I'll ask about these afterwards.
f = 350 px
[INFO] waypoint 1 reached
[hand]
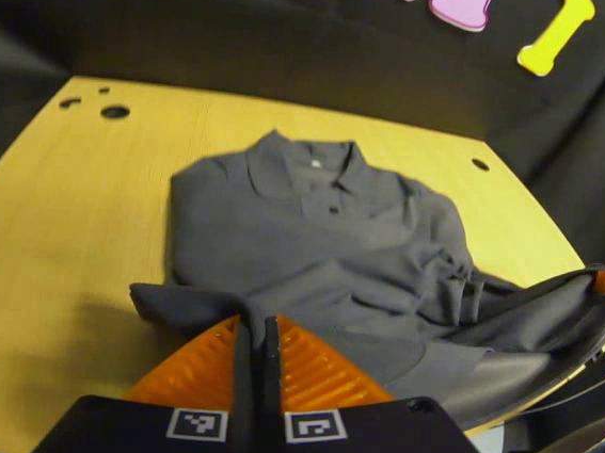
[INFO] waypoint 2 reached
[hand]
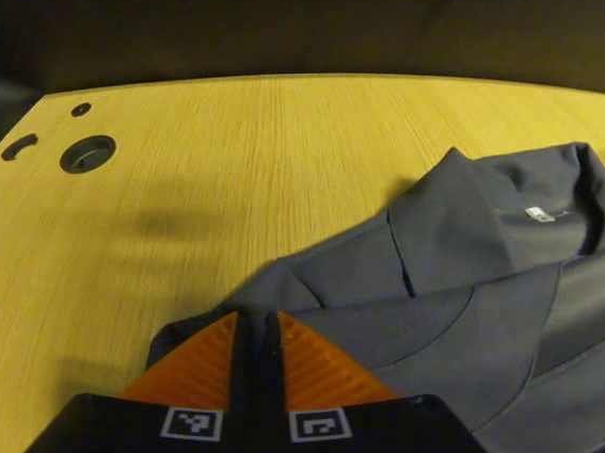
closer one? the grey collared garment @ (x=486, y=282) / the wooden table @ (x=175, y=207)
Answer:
the grey collared garment
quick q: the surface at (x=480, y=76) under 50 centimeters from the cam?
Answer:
yes
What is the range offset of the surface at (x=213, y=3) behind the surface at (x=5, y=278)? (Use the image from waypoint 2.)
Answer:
5.0 centimeters
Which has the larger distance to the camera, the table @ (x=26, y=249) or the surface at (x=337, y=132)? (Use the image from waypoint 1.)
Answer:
the surface at (x=337, y=132)
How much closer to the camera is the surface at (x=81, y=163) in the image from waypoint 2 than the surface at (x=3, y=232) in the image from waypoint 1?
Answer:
5.8 centimeters
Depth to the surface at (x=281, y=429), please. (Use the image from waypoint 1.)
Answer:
7.4 centimeters
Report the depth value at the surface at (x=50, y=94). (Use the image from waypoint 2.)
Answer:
28.9 centimeters
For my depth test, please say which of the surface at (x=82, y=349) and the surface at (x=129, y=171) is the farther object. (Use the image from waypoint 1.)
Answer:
the surface at (x=129, y=171)
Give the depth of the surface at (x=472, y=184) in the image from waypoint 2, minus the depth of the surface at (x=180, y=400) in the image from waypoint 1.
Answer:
11.2 centimeters
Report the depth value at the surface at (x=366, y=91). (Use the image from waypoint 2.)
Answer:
30.7 centimeters
